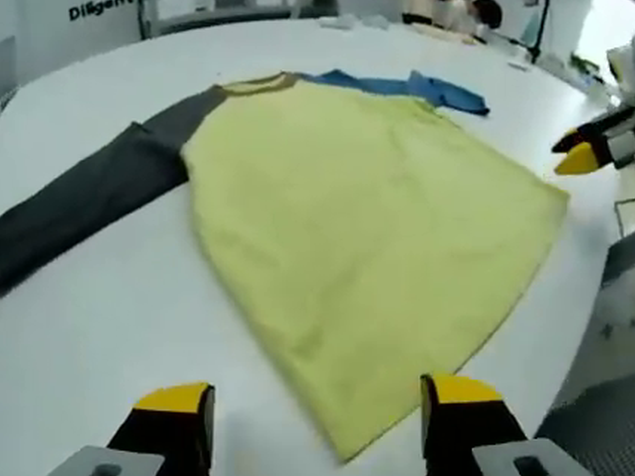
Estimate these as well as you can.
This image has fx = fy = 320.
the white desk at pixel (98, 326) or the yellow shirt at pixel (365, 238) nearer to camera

the white desk

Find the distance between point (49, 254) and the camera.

18.3 centimeters

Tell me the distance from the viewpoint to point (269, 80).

42.9 centimeters

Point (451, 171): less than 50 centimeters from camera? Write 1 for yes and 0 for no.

1

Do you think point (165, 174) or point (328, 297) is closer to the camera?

point (328, 297)

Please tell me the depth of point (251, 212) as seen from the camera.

23.2 centimeters

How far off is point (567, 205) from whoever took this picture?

29.3 centimeters

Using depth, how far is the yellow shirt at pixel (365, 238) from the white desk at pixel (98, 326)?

19.1 centimeters

